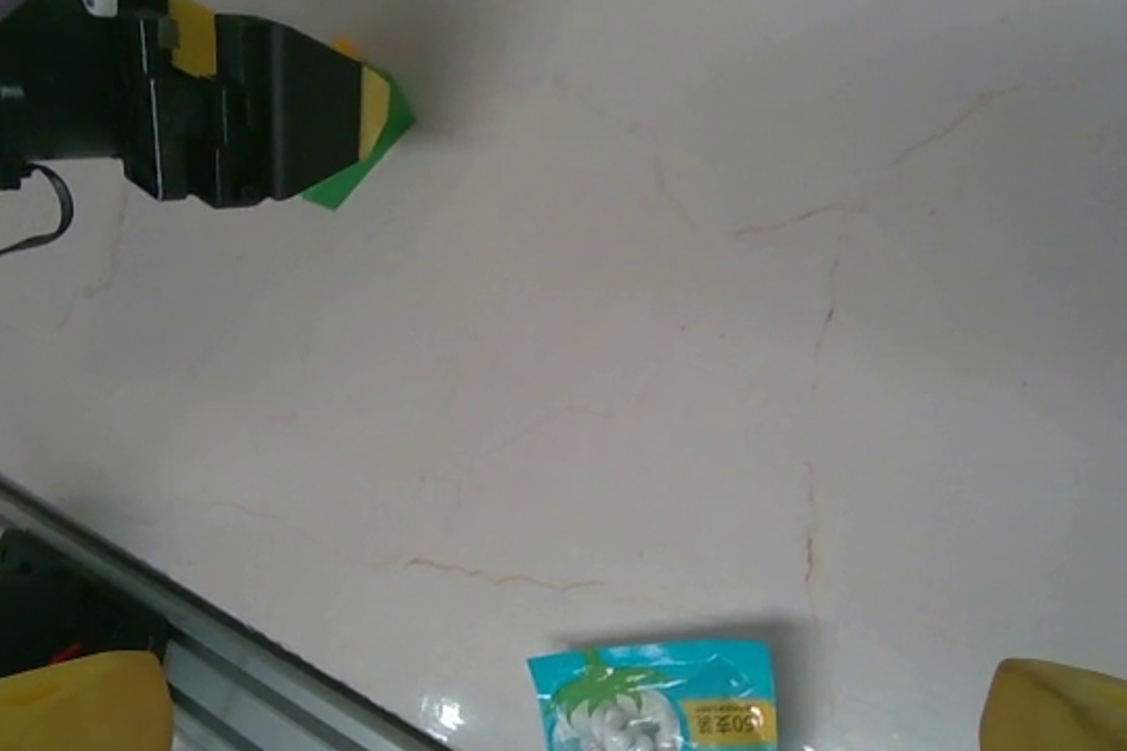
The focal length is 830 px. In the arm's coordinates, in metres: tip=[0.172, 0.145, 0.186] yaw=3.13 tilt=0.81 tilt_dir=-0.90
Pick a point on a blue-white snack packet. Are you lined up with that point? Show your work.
Blue-white snack packet: at (660, 731)
Going straight down, the gripper lands at: (907, 585)
Error right in the image ≈ -0.074 m
Error up in the image ≈ -0.049 m
Image right, in the arm's axes = (cos(yaw), sin(yaw)) = (cos(3.13), sin(3.13)) = (-1.000, 0.012)
Image up, in the arm's axes = (-sin(yaw), cos(yaw)) = (-0.012, -1.000)
Move = error right · image right + error up · image up = -0.074 · (-1.000, 0.012) + (-0.049) · (-0.012, -1.000) = (0.075, 0.048) m
Target = tip + move = (0.172, 0.145) + (0.075, 0.048) = (0.247, 0.193) m
Length of the move = √(0.075² + 0.048²) = 0.089 m
Lined up (within 0.02 m)? 0.089 ≥ 0.02, so no
